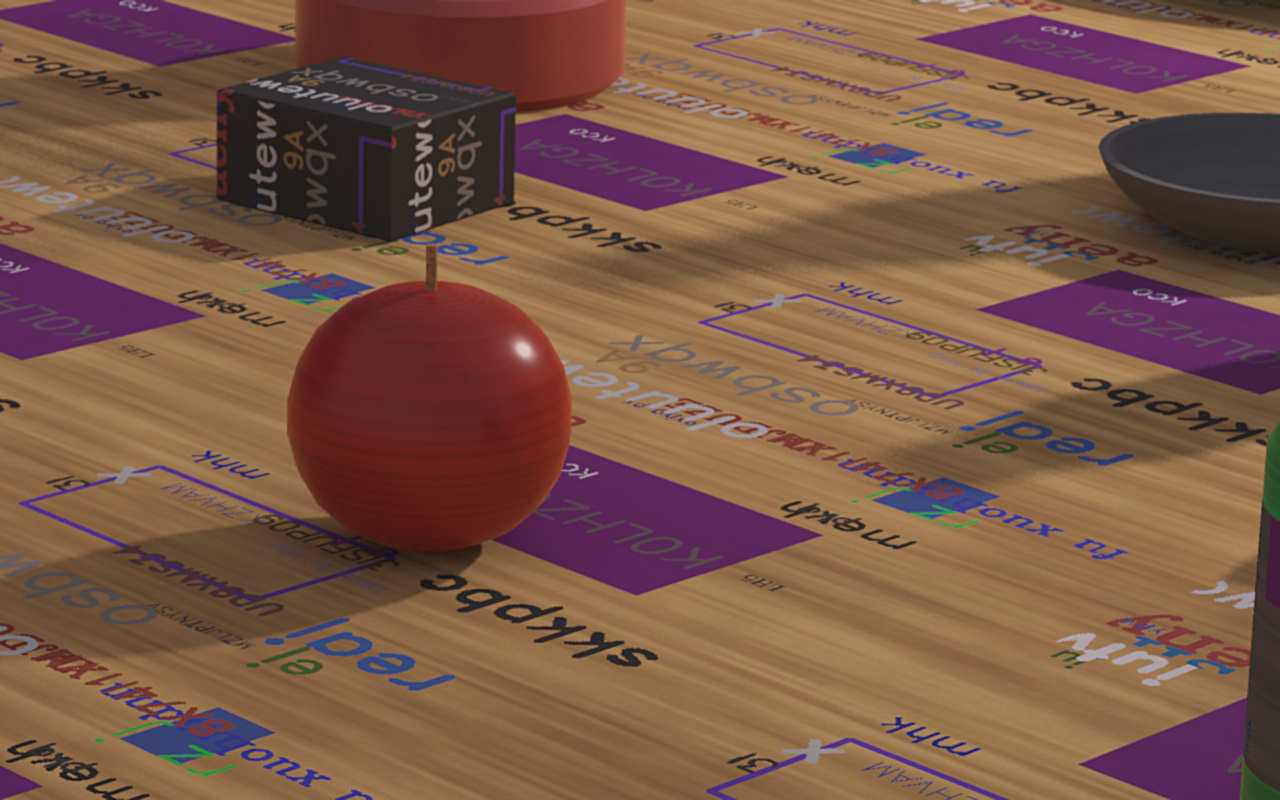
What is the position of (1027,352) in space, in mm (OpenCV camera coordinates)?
(99, -12, 1115)

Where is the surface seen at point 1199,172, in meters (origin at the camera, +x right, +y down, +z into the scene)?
(0.160, -0.065, 1.257)

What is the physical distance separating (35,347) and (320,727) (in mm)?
260

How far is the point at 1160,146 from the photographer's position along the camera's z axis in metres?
1.255

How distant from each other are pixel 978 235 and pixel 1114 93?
0.581ft

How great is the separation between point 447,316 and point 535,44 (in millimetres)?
397

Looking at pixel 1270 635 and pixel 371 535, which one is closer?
pixel 1270 635

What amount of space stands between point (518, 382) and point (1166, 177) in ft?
1.188

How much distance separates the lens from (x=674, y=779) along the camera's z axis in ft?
2.773

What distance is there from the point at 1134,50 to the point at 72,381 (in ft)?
1.589

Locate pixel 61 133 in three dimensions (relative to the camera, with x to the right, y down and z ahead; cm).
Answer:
(-17.1, -7.9, 129.7)

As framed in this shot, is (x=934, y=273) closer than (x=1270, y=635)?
No

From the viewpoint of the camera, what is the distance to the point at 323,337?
0.949m

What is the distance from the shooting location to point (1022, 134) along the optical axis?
1326mm

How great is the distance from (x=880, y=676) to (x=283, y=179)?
0.366m

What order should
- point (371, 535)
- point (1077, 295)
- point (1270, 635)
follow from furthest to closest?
point (1077, 295) > point (371, 535) > point (1270, 635)

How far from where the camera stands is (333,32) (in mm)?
1336

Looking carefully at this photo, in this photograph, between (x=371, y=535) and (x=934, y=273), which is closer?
(x=371, y=535)

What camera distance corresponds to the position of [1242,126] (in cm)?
126.6

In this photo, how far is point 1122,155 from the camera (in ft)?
4.066

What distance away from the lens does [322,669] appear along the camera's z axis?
2.936ft

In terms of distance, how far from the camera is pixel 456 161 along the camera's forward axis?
3.972ft

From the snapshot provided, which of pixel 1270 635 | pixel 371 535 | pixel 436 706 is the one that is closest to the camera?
pixel 1270 635
